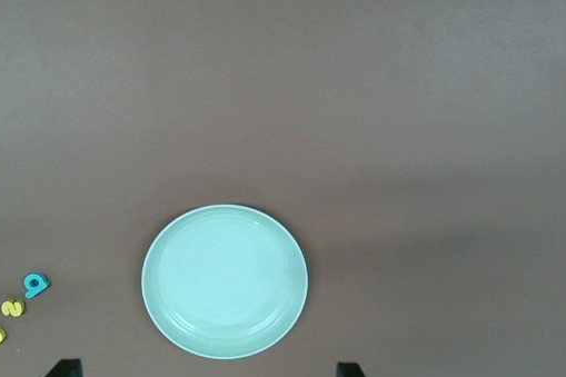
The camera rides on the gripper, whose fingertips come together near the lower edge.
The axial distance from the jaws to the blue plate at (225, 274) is 0.364m.
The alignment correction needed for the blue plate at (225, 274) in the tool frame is 0.006m to the left and 0.055m down.
